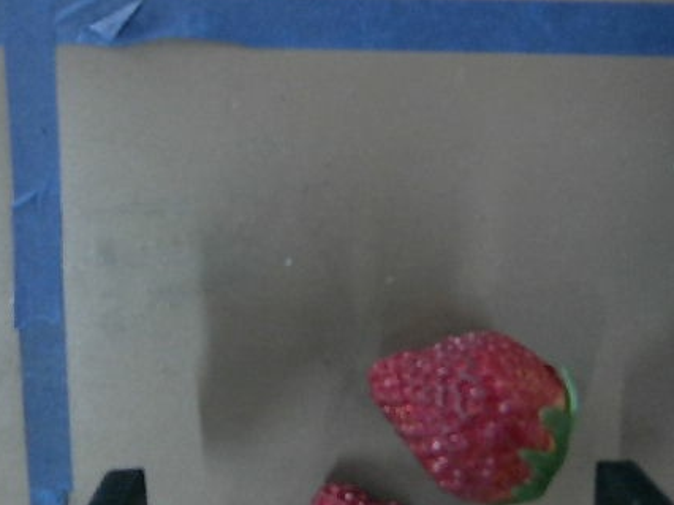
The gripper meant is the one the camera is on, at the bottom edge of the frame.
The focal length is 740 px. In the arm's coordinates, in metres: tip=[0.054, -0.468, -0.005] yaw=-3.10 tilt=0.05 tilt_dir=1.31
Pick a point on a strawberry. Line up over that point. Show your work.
Strawberry: at (483, 412)
Where the gripper would land: (366, 482)
Error right in the picture ≈ 0.020 m
Error up in the picture ≈ 0.027 m
Picture right, in the arm's axes = (cos(yaw), sin(yaw)) = (cos(-3.10), sin(-3.10)) = (-0.999, -0.042)
Picture up, in the arm's axes = (-sin(yaw), cos(yaw)) = (0.042, -0.999)
Move = error right × picture right + error up × picture up = 0.020 × (-0.999, -0.042) + 0.027 × (0.042, -0.999) = (-0.019, -0.028) m
New position = tip + move = (0.054, -0.468) + (-0.019, -0.028) = (0.035, -0.496) m
Distance to move = √((-0.019)² + (-0.028)²) = 0.034 m
Lined up already (within 0.02 m)? 0.034 ≥ 0.02, so no
